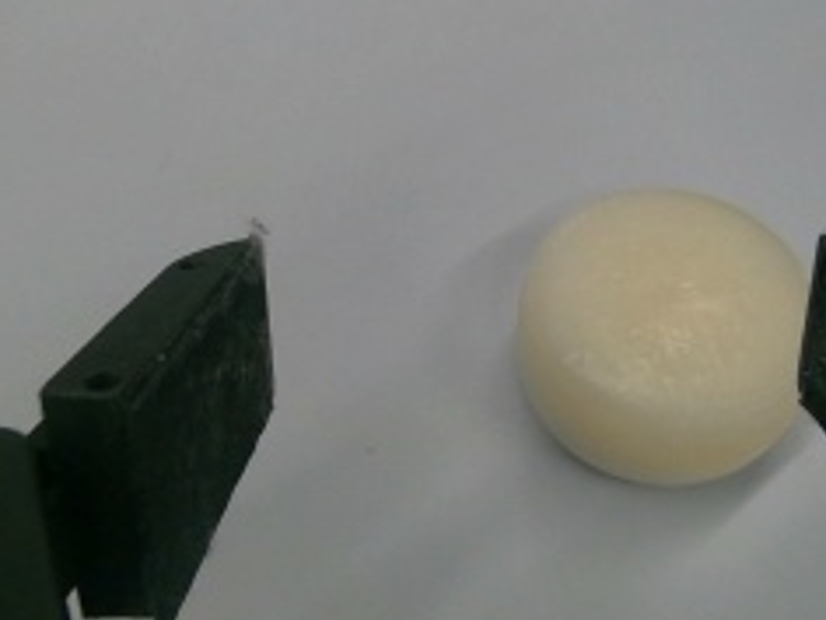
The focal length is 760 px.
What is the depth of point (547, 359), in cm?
16.2
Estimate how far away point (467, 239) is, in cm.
21.3
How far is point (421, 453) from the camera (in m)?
0.18
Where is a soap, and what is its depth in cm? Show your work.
Location: (663, 331)
Edges: (649, 485), (670, 191)
Size in the image = sqrt((670 - 649)**2 + (485 - 191)**2) = 295 px
True size ~ 6.6 cm
Distance = focal length * true size / size in the image = 760 * 6.6 / 295 = 17.0 cm
